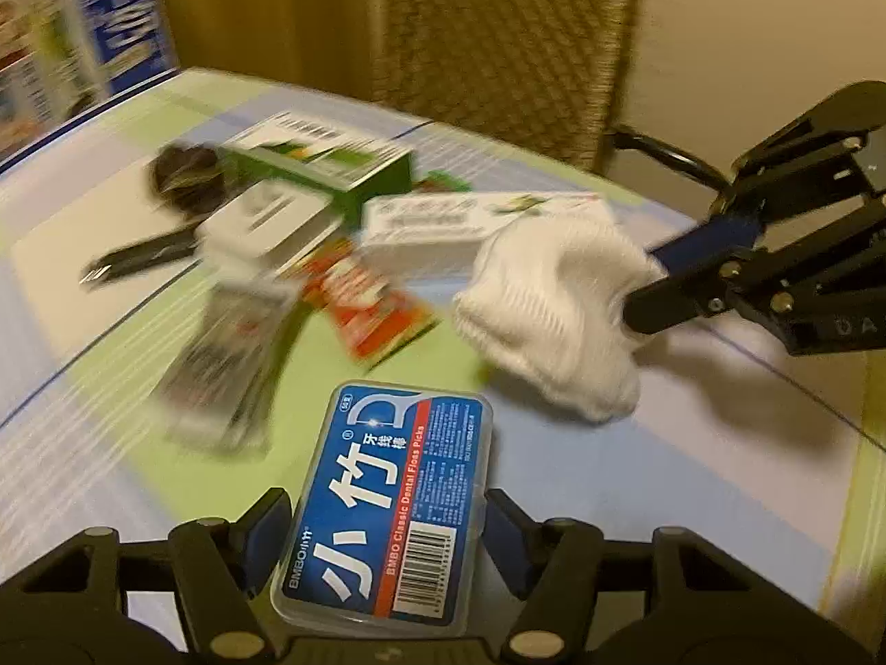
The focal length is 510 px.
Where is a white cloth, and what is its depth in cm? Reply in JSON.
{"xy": [539, 306], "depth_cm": 15.8}
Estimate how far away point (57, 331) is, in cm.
24.7
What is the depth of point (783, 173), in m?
0.142
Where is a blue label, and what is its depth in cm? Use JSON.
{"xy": [379, 538], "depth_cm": 13.4}
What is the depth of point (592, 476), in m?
0.178
